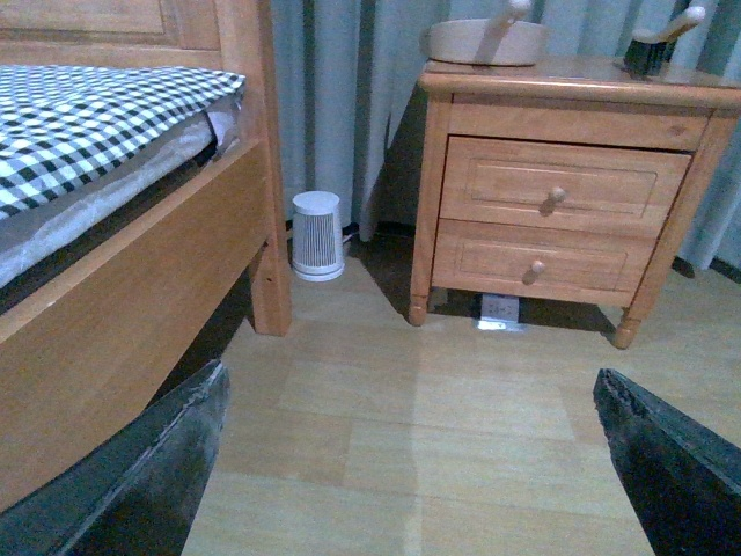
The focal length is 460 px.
| side shift to align with the checked cover located at (94, 116) (inches; count right as positive) | -9.7 |
| end effector advance needed to reach the checked cover located at (94, 116) (inches) | 13.4 |
